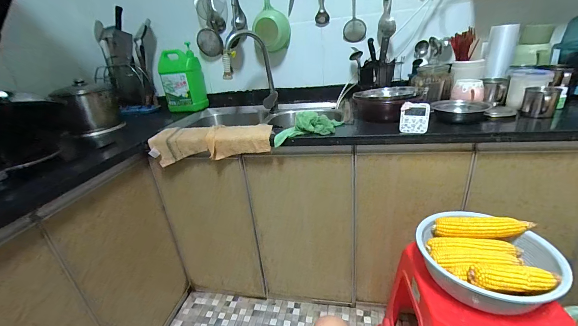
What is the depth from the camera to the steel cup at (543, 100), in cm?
78.5
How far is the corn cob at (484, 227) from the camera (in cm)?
69.5
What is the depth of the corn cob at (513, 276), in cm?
53.7
